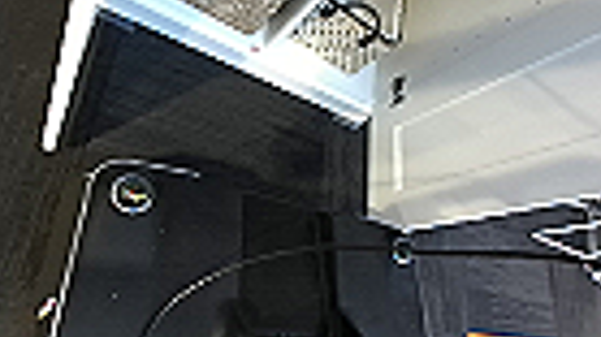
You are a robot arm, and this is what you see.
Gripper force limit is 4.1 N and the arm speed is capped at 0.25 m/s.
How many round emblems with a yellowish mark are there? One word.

One

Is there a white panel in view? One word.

Yes

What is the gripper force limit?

The gripper force limit is 4.1 N.

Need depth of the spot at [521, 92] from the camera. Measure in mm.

763 mm

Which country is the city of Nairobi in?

Nairobi is in Kenya.

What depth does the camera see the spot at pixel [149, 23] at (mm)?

906 mm

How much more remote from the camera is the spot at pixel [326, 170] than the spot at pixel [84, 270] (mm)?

678 mm

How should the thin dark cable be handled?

Move it gently and avoid pulling it tight or snagging it.

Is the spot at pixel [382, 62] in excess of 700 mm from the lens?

Yes

